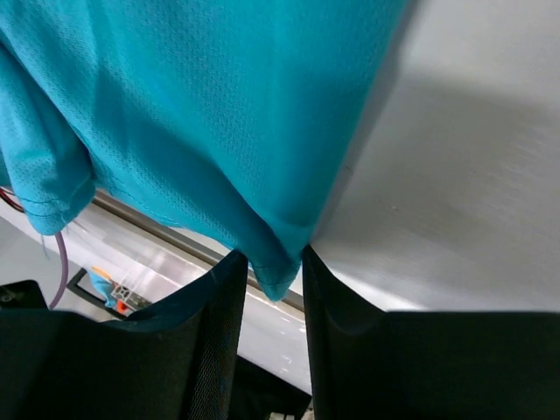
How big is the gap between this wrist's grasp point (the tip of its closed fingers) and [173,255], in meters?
0.107

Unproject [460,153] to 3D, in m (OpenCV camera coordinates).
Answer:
(0.036, -0.011, 0.071)

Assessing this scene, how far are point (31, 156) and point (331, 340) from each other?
4.72 inches

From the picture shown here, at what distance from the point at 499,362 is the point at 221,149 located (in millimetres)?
87

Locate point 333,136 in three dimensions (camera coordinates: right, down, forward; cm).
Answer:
(1.1, -1.6, 7.9)

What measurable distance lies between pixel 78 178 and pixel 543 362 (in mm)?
151

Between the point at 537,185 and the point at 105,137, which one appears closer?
the point at 537,185

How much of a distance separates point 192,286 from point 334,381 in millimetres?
50

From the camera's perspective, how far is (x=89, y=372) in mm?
43

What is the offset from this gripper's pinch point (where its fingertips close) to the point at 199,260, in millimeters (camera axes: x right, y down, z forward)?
(-51, 15, 73)

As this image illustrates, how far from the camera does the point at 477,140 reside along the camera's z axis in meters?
0.067

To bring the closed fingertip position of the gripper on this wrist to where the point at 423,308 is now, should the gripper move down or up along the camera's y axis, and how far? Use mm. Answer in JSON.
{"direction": "down", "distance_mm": 22}

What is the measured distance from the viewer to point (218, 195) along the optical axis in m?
0.120

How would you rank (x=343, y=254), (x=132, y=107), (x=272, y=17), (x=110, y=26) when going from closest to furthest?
(x=272, y=17)
(x=110, y=26)
(x=132, y=107)
(x=343, y=254)

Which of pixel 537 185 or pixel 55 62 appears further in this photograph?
pixel 55 62

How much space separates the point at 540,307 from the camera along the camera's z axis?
102 mm

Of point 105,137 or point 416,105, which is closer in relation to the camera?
point 416,105

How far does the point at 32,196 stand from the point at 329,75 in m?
0.120

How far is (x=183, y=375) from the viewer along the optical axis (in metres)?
0.068

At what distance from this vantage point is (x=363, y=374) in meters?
0.052

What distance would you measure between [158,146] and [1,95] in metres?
0.051

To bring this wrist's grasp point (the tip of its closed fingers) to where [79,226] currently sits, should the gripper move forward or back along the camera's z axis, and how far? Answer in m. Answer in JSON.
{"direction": "forward", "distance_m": 0.182}

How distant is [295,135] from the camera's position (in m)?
0.083

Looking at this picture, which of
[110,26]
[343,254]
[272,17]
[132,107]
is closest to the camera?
[272,17]

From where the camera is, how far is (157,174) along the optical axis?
0.115 metres

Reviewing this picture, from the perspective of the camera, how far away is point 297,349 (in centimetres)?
32.7

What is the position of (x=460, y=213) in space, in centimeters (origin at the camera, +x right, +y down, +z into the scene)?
(4.3, 0.1, 8.6)
